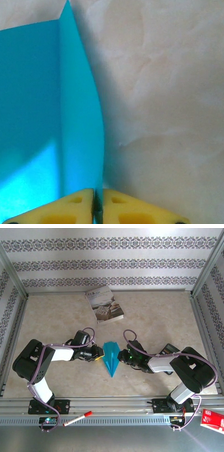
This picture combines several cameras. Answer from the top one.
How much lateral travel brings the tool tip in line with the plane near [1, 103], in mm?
45 mm left
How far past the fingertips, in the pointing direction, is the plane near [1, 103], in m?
0.028 m
